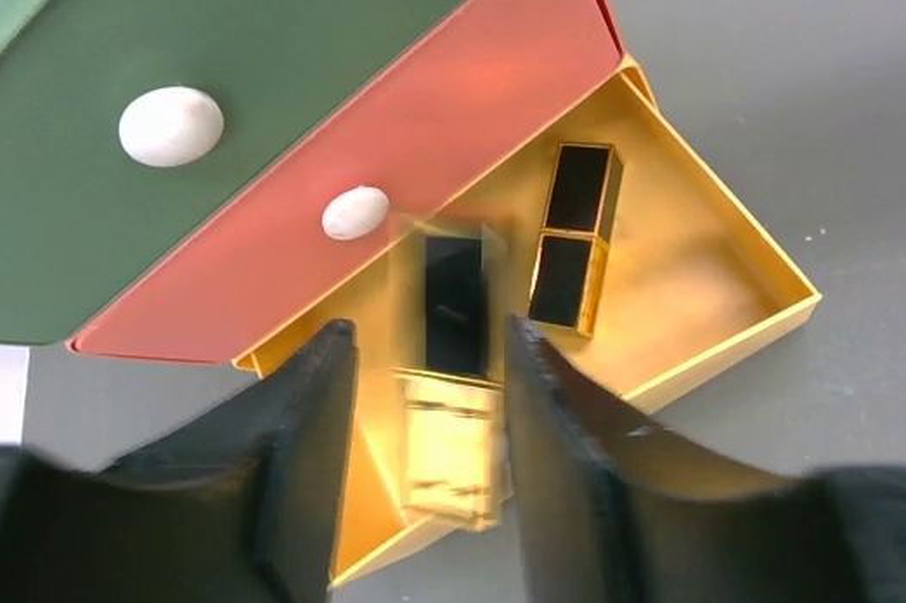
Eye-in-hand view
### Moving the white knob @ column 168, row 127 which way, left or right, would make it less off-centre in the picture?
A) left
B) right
B) right

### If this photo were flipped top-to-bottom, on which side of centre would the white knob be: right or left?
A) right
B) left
B) left

